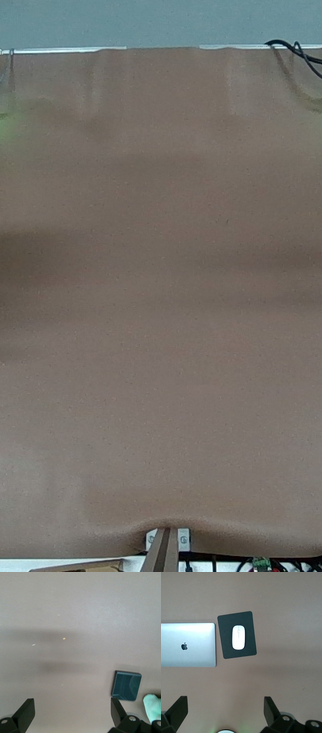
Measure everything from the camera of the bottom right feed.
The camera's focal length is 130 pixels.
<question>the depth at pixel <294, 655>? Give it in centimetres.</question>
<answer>Roughly 64.7 cm</answer>
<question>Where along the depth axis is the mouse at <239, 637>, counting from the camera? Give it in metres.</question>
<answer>Roughly 0.601 m</answer>
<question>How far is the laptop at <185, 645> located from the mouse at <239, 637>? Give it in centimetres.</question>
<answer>Roughly 26.2 cm</answer>
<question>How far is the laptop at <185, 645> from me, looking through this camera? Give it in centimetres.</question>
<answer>Roughly 61.3 cm</answer>
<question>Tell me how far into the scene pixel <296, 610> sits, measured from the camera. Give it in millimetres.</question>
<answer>Roughly 613 mm</answer>
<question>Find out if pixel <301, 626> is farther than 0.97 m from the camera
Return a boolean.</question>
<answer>False</answer>
